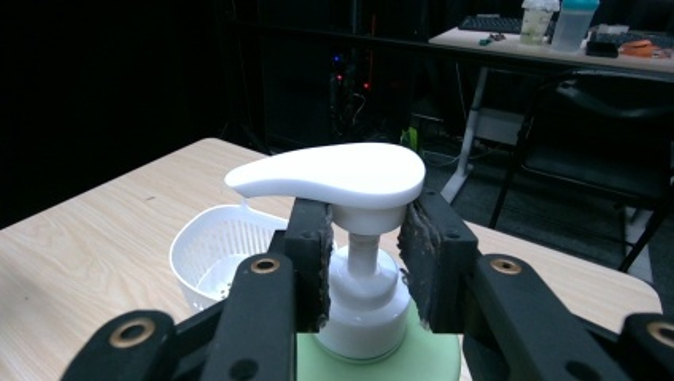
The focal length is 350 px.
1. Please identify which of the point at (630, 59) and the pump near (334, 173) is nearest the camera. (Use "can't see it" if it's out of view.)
the pump near (334, 173)
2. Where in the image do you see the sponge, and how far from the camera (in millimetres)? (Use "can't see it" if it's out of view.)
can't see it
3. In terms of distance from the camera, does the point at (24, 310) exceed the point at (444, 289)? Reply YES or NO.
YES
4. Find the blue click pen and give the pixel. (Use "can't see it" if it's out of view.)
can't see it
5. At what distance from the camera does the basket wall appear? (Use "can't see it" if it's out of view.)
375mm
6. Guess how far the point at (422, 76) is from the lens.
2051mm
